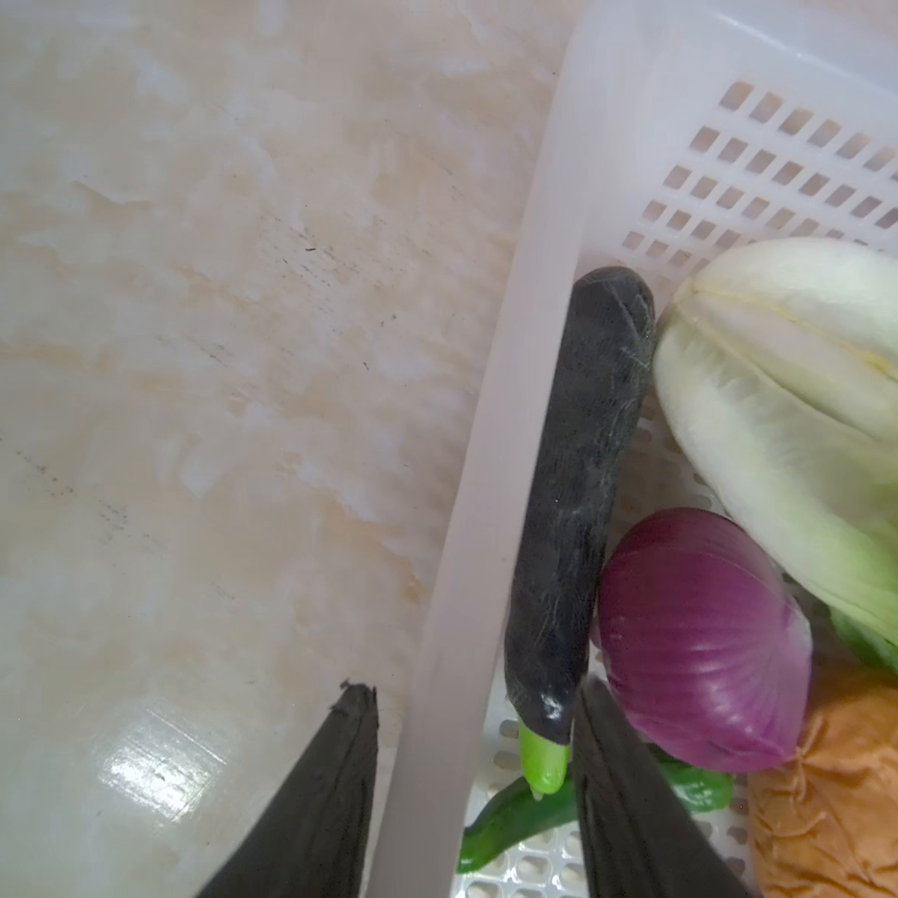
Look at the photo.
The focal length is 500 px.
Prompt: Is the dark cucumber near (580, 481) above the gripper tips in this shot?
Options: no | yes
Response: yes

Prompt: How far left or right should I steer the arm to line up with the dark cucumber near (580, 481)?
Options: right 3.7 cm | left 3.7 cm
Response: right 3.7 cm

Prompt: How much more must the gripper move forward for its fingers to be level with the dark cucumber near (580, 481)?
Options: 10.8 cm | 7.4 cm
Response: 7.4 cm

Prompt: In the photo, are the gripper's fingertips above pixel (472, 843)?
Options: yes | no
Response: yes

